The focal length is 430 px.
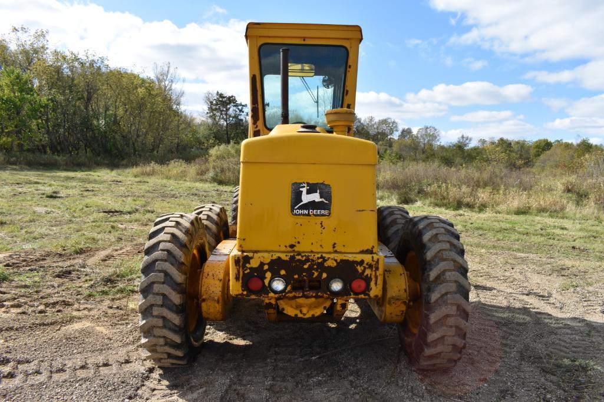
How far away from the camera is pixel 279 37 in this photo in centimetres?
452

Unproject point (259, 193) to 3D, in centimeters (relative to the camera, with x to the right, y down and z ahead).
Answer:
(-30, -5, 297)

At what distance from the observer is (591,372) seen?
3.51 metres

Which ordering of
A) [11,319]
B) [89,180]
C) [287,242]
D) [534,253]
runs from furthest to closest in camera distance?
[89,180] > [534,253] > [11,319] > [287,242]

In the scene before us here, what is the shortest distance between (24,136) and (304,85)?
31.0 metres

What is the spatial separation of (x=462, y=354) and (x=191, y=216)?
2.47 meters

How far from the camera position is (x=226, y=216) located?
5055 millimetres

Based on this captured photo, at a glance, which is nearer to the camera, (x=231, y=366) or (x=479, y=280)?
(x=231, y=366)

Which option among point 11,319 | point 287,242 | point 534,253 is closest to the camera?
point 287,242

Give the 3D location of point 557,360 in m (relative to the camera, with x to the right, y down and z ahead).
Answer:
(2.22, 1.39, 3.71)

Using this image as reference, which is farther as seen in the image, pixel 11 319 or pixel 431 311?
pixel 11 319

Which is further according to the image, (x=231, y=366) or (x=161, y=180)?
(x=161, y=180)

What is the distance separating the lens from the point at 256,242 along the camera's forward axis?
9.76ft

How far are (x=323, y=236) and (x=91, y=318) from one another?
2.74m

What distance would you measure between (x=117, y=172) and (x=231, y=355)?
907 inches

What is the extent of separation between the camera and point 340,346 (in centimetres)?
378

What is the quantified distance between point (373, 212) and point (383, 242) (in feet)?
5.87

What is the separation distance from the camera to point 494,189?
48.9 ft

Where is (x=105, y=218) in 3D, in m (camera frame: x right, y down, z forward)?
(-4.25, 0.37, 9.21)

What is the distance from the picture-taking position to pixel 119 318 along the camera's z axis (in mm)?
4285

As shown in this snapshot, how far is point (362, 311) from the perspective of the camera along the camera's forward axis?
4.64 metres

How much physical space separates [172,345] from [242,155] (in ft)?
4.84

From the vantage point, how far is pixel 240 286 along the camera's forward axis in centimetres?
293
